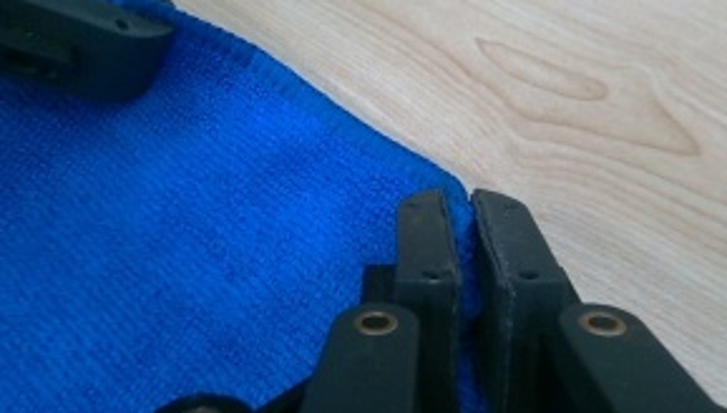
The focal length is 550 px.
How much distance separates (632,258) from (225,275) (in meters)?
0.083

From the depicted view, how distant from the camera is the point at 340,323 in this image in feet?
0.225

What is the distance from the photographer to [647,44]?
13.5 cm

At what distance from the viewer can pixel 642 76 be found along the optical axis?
0.429ft

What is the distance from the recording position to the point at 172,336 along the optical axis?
0.099 m

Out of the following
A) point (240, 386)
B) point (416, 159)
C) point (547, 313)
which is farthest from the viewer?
point (416, 159)

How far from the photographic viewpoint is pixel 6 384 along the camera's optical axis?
0.322ft

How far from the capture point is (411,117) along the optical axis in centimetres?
13.7

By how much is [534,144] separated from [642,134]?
0.026 meters

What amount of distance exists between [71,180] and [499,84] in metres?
0.100

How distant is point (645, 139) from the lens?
12.3cm

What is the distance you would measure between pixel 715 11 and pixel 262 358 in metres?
0.140

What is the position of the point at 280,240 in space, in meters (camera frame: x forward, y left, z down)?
(0.103, 0.015, 0.006)

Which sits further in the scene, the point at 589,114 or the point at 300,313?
the point at 589,114

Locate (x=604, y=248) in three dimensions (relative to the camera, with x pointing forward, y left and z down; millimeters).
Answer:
(114, -52, 9)

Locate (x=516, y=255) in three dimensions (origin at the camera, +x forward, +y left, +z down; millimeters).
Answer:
(77, -22, 7)

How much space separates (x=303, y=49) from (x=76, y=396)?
100 millimetres

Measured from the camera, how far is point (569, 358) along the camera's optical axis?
62mm

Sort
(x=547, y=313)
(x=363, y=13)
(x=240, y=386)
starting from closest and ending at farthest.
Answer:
1. (x=547, y=313)
2. (x=240, y=386)
3. (x=363, y=13)

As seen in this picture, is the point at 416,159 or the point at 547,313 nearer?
the point at 547,313

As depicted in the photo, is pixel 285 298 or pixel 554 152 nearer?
pixel 285 298

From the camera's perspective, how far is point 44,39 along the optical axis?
11.6 centimetres

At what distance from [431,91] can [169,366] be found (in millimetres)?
87
